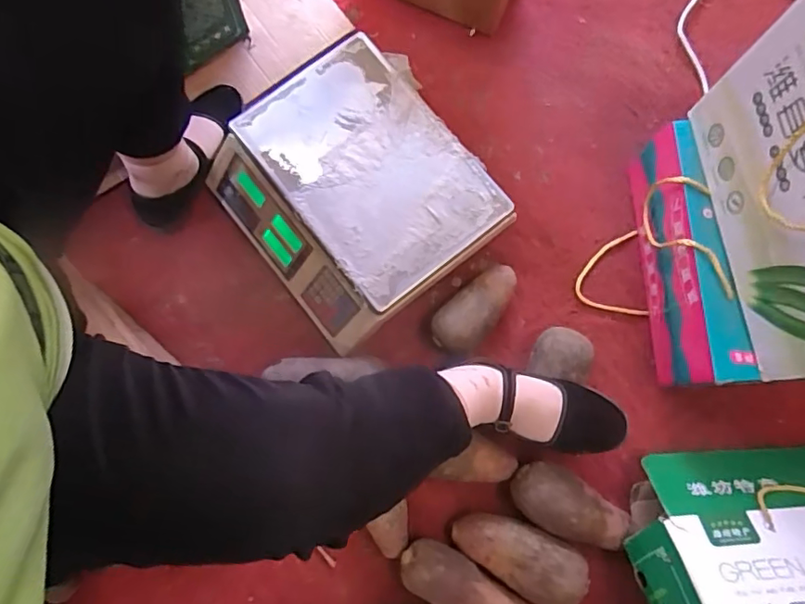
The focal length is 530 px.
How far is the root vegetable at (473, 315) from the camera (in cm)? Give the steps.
Endpoints: (510, 266), (440, 348)
True span ≈ 14.8 cm
Span in the image = √((510 - 440)² + (348 - 266)²) = 108 px
Depth = focal length · true span / span in the image = 530 · 14.8 / 108 = 72.6 cm
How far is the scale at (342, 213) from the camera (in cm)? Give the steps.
Endpoints: (279, 85), (434, 284)
True span ≈ 35.5 cm
Span in the image = √((434 - 279)² + (284 - 85)²) = 252 px
Depth = focal length · true span / span in the image = 530 · 35.5 / 252 = 74.7 cm
